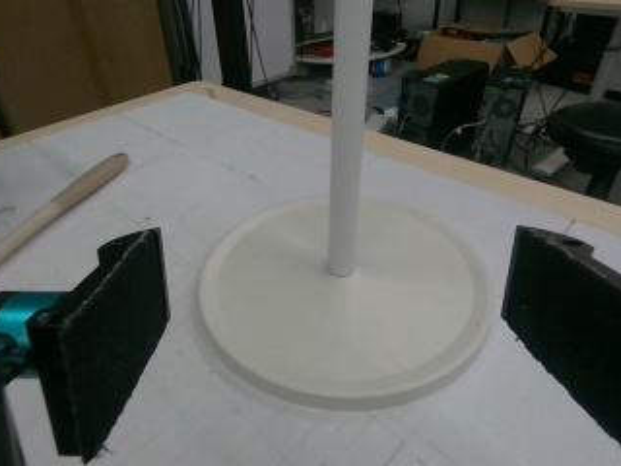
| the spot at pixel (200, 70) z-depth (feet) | 6.3 |
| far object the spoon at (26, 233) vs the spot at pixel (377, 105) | spot at pixel (377, 105) |
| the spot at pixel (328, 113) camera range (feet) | 8.0 |
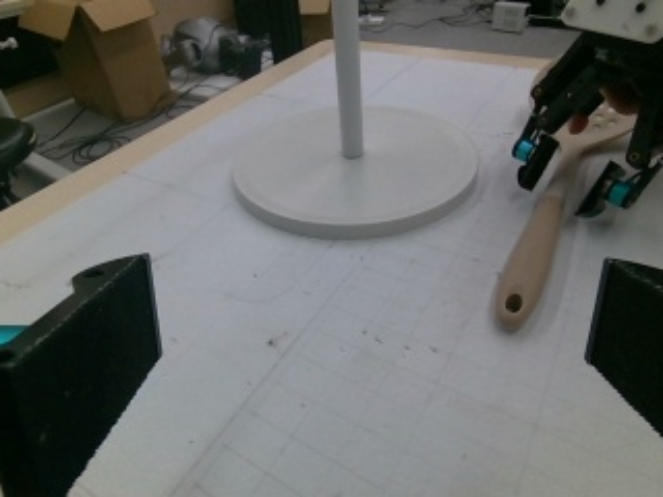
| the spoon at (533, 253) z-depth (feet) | 0.9 |
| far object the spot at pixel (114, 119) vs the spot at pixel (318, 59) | spot at pixel (114, 119) |
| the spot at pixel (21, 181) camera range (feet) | 5.6 |
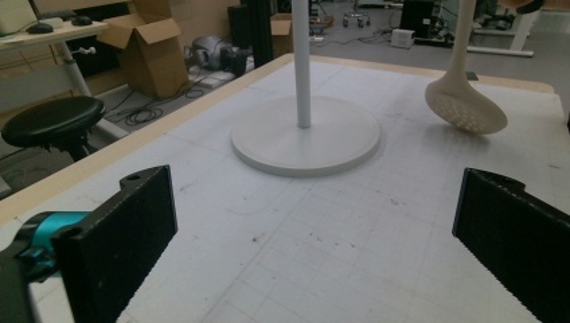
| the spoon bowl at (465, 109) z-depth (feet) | 1.2 |
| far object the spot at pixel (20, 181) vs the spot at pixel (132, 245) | spot at pixel (20, 181) |
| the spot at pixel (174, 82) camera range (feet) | 7.4 |
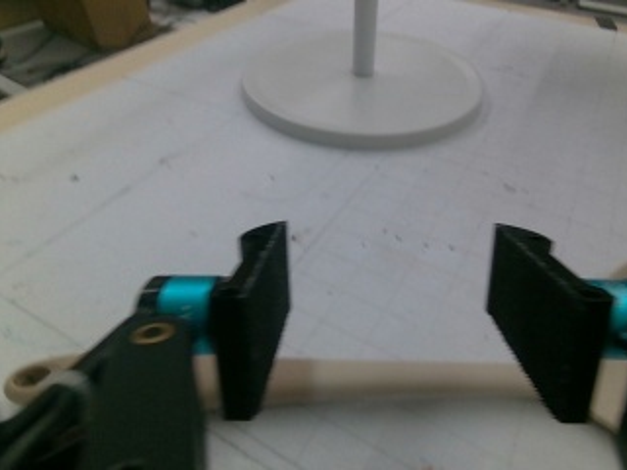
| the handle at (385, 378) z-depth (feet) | 0.6 |
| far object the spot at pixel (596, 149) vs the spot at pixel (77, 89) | spot at pixel (77, 89) |
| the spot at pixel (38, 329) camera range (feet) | 0.7 |
